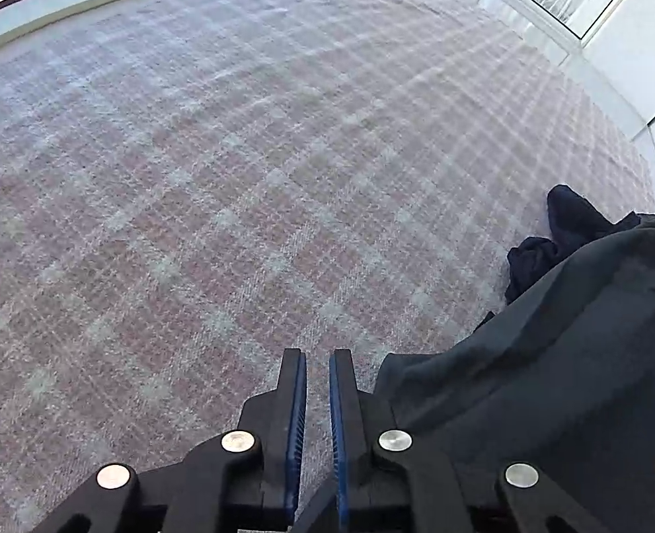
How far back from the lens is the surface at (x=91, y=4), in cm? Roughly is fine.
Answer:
It's about 27 cm away.
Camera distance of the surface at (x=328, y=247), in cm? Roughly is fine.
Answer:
It's 23 cm away.
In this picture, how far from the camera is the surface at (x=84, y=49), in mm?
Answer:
About 243 mm from the camera.
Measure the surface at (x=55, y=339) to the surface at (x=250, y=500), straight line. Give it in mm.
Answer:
Best guess: 145 mm.
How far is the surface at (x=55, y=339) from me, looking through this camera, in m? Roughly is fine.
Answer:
About 0.15 m.
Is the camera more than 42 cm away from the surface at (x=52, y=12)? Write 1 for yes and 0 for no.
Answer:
0
